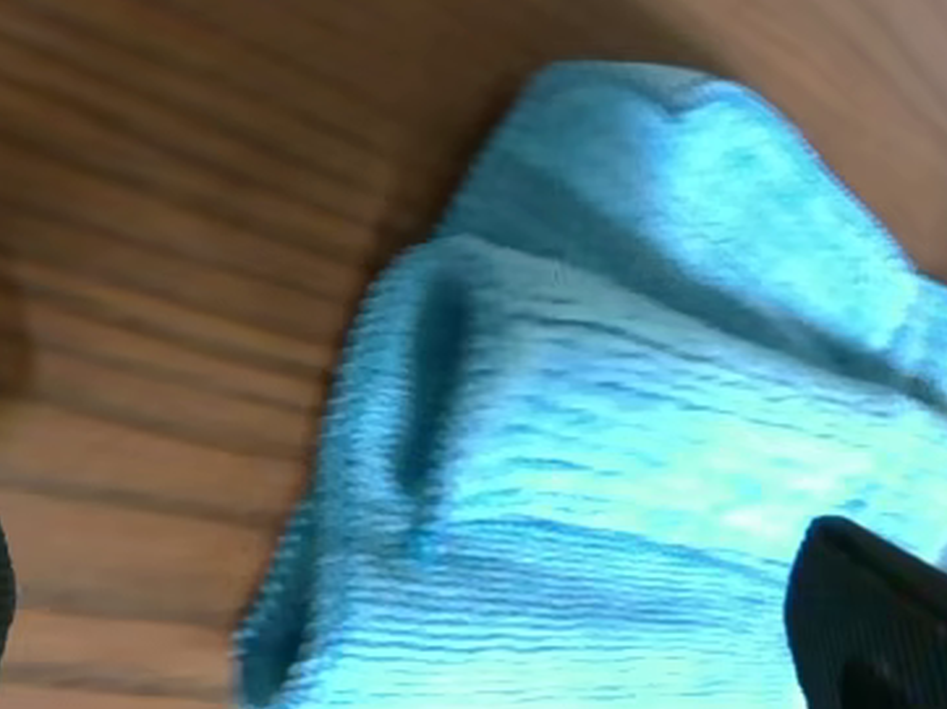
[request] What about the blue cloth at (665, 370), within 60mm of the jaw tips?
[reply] No
